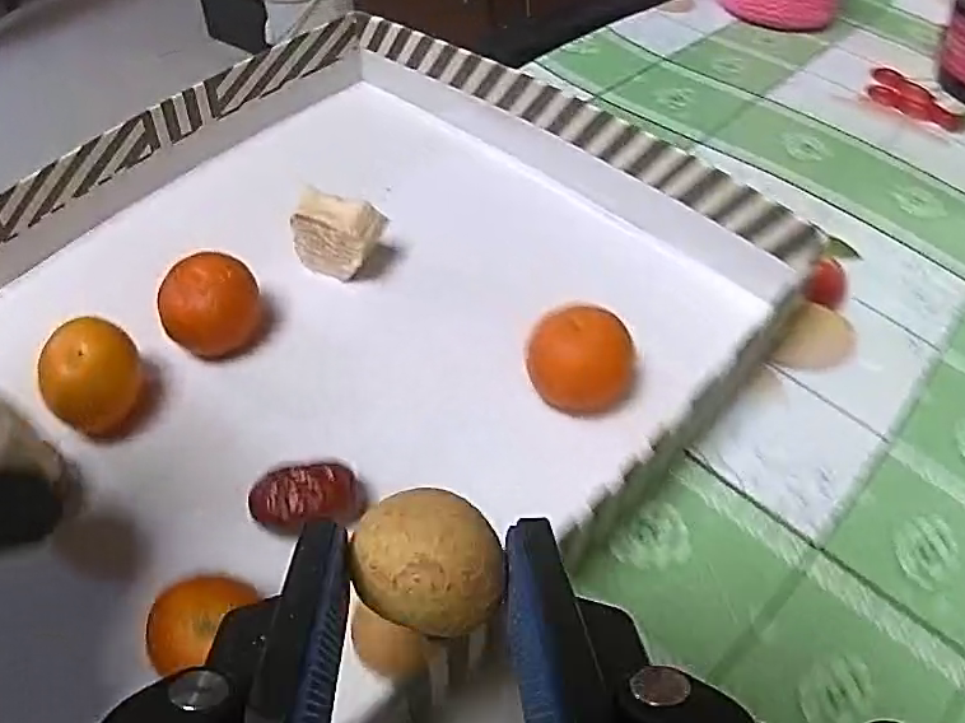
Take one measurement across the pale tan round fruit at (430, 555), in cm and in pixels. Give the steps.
Real size ≈ 2.1 cm
Edges: (403, 623), (456, 495)
Size in the image = √((456 - 403)² + (623 - 495)²) = 139 px
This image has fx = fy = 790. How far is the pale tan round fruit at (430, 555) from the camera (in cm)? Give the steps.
Distance from the camera = focal length × real size / size in the image = 790 × 2.1 / 139 = 11.9 cm
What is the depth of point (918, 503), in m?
0.188
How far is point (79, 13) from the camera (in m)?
2.814
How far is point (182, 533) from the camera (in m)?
0.201
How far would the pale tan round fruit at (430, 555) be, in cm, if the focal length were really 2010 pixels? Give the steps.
Distance from the camera = focal length × real size / size in the image = 2010 × 2.1 / 139 = 30.4 cm
